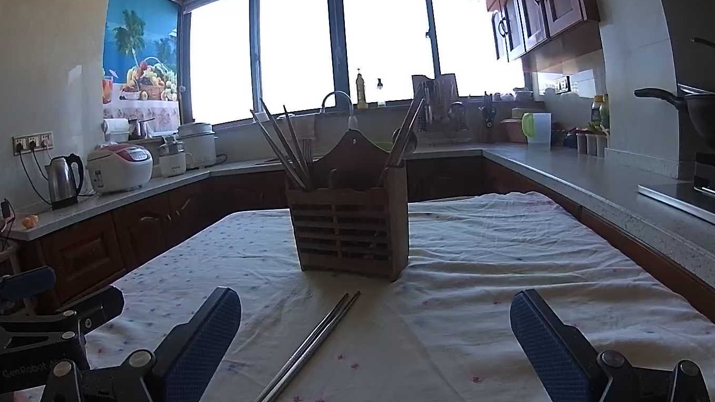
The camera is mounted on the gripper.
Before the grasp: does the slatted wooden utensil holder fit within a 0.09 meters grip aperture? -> Nope.
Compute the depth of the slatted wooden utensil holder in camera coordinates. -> 0.400 meters from the camera.
